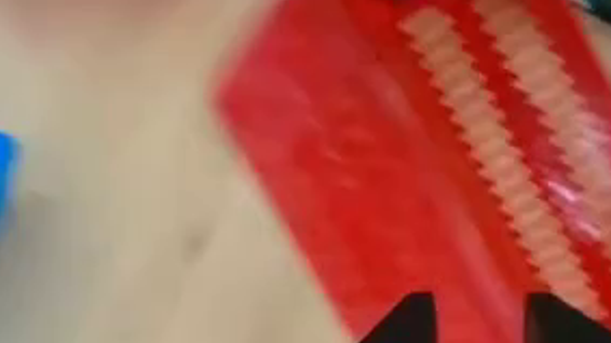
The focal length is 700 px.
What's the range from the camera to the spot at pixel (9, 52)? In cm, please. About 45.3cm.
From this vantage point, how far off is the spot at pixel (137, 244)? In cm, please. About 41.7cm.
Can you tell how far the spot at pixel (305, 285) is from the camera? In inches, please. Around 16.6in.
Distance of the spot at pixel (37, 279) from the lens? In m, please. Looks like 0.402m.
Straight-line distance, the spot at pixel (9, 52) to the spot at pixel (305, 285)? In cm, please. About 22.6cm, straight-line.
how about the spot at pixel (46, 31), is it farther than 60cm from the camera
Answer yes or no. No
